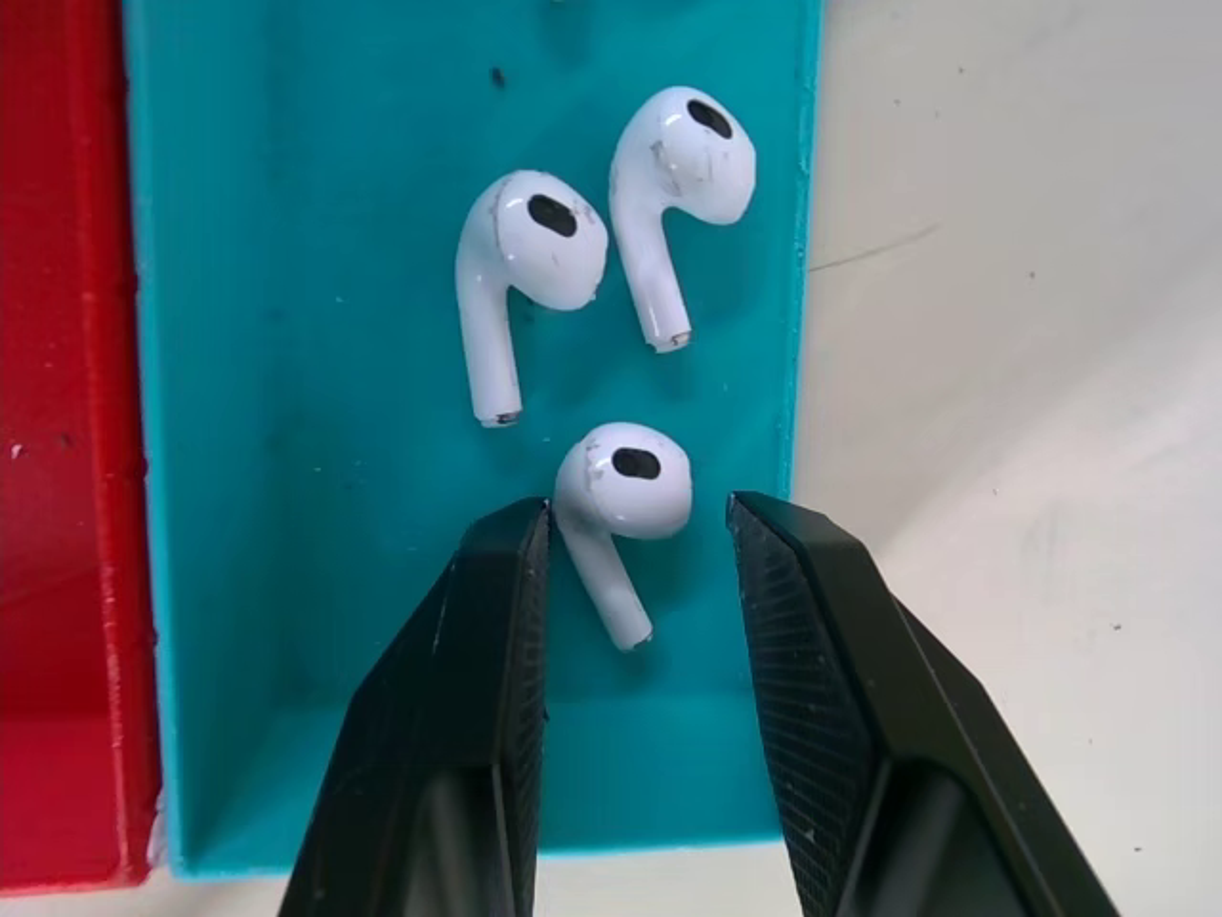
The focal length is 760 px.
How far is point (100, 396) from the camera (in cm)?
8.9
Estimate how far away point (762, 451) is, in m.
0.121
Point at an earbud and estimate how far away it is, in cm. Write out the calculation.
Position in the image: (625, 478)
Opposite edges: (592, 597), (644, 427)
Apparent span = sqrt((644 - 592)^2 + (597 - 427)^2) = 178 px
Physical span: about 2.6 cm
Depth = focal length * physical span / apparent span = 760 * 2.6 / 178 = 11.1 cm
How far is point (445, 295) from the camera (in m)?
0.108
